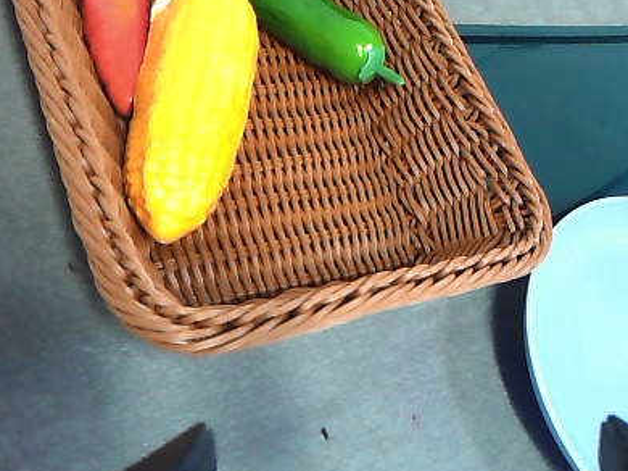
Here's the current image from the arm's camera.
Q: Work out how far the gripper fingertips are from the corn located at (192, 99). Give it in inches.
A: 8.5 inches
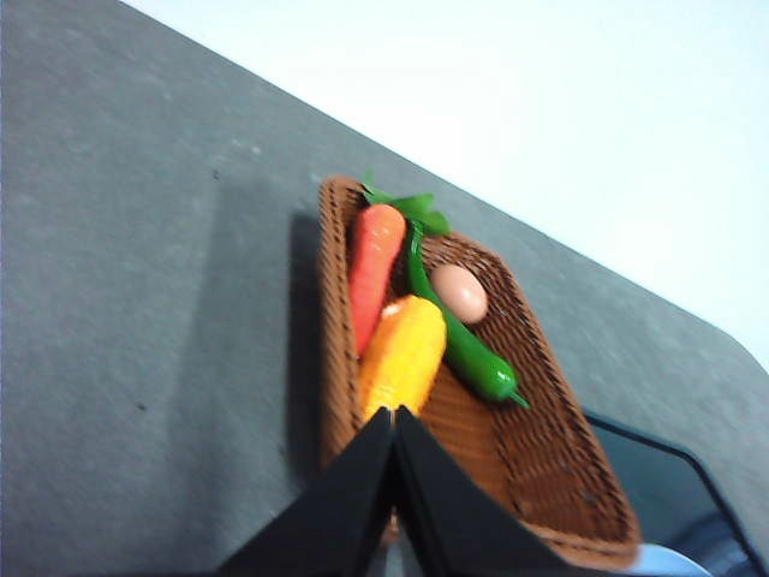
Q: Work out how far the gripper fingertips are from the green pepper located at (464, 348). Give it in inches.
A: 11.4 inches
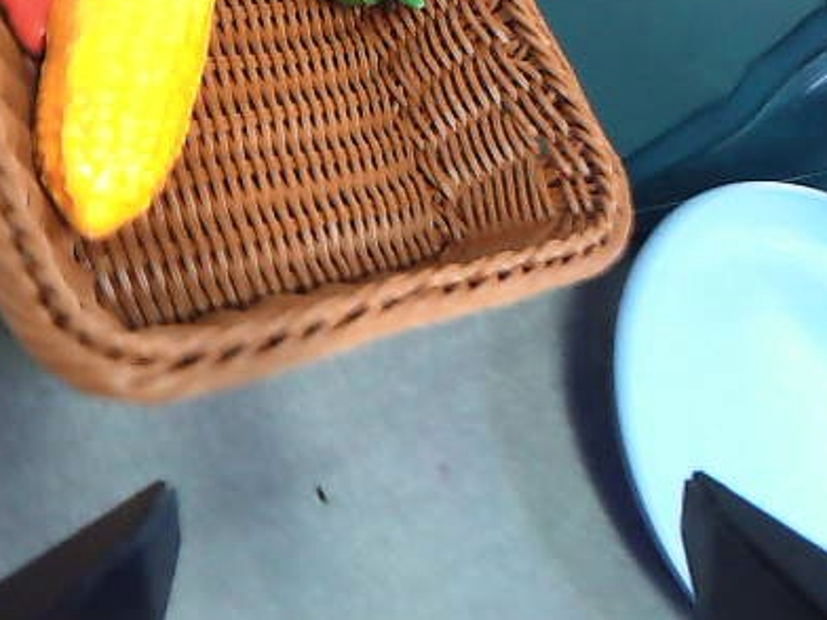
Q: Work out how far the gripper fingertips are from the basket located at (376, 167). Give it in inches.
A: 9.3 inches
